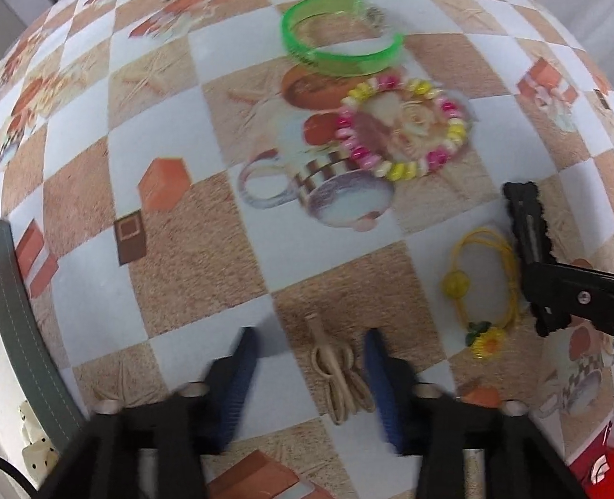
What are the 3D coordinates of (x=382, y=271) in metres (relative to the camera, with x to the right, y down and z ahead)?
(0.034, 0.010, 0.129)

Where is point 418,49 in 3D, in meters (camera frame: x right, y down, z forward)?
(0.074, -0.135, 0.153)

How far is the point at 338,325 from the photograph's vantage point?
12.5cm

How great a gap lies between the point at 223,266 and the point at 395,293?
0.261 ft

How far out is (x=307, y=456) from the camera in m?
0.115

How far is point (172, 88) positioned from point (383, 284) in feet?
0.546

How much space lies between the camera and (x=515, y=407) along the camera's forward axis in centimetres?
6.1

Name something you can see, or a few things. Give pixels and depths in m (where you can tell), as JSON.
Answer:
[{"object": "green bangle", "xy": [337, 36]}, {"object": "beige hair tie", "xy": [340, 377]}, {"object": "sunflower charm", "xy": [489, 343], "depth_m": 0.116}, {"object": "checkered printed cloth", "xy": [166, 140], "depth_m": 0.141}, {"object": "grey-rimmed white box", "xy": [1, 316]}]

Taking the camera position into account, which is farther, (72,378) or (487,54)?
(487,54)

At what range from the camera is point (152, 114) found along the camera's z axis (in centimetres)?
14.4

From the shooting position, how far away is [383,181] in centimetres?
13.6

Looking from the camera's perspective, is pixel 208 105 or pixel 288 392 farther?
pixel 208 105

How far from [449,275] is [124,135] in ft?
0.643

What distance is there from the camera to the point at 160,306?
127 mm

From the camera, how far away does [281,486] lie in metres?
0.112

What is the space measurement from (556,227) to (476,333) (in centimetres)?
9.4

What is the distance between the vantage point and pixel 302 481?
113mm
